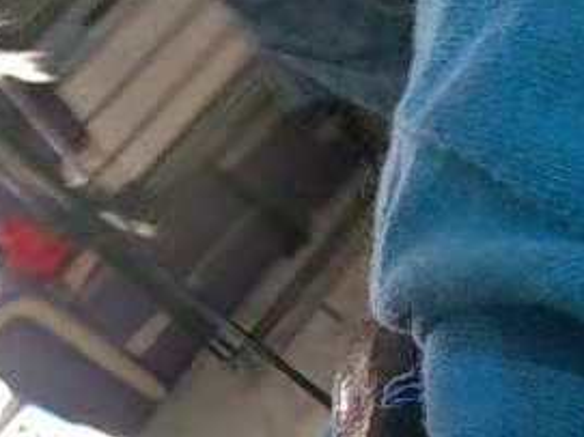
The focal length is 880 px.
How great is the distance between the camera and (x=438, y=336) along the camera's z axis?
68mm

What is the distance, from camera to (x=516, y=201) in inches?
2.61

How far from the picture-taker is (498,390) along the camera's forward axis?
2.46 inches

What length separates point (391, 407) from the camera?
0.069 metres

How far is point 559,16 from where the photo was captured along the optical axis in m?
0.070
